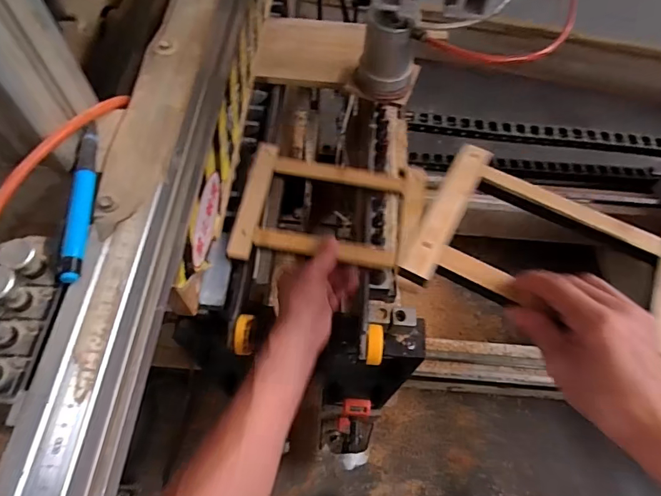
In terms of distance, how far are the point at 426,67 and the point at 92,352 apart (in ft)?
7.125

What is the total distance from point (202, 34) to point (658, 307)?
1.529ft

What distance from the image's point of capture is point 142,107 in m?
0.339

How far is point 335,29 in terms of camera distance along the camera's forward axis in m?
0.821

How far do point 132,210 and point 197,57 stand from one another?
158 mm

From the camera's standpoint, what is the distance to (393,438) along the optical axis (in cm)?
143.4

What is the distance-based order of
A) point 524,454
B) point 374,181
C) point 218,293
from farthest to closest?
point 524,454 > point 374,181 > point 218,293

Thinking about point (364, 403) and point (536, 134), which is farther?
point (536, 134)

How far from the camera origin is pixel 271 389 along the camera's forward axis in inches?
17.46

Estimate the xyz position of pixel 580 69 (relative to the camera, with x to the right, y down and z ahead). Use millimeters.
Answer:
(1288, -921, 2290)

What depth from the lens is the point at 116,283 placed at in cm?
28.1

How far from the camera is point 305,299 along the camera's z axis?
495 millimetres

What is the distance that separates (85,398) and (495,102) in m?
2.471

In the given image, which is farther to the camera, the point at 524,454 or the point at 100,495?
the point at 524,454

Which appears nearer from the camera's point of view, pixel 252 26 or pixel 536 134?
pixel 252 26

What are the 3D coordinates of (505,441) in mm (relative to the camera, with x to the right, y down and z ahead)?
(570, 633, 1449)

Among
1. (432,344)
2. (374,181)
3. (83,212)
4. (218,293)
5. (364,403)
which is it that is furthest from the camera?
(432,344)

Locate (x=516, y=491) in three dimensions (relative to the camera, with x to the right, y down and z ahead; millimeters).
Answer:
(593, 774, 1412)

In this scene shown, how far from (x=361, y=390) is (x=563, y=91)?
85.38 inches

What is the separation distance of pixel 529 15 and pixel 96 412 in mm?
2503

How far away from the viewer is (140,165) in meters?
0.314

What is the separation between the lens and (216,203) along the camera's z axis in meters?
0.475

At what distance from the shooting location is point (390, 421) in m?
1.458
